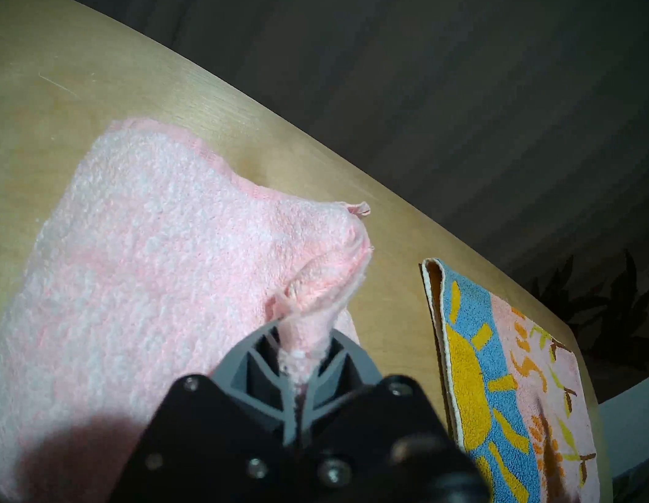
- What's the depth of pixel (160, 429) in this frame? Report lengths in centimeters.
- 6.1cm
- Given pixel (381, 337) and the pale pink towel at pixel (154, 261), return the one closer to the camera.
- the pale pink towel at pixel (154, 261)
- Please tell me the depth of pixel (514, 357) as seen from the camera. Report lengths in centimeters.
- 31.9cm
